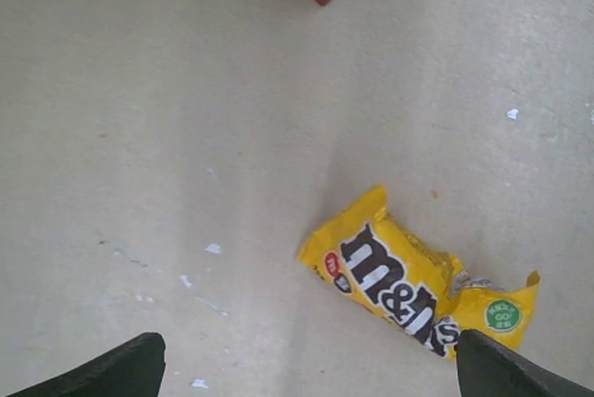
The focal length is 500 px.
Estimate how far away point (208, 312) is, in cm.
25.4
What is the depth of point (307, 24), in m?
0.237
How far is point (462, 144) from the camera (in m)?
0.250
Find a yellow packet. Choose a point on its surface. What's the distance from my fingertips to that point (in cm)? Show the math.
Where the fingertips would meet: pixel (309, 343), depth ≈ 14.8 cm
Yellow packet: pixel (413, 284), depth ≈ 21.7 cm
Ahead = object depth − fingertip depth = 21.7 − 14.8 = 6.9 cm
Right of the fingertips ≈ 4.2 cm
Down from the fingertips ≈ -1.4 cm
Distance = √(ahead² + right² + down²) = √(6.9² + 4.2² + (-1.4)²) = 8.2 cm
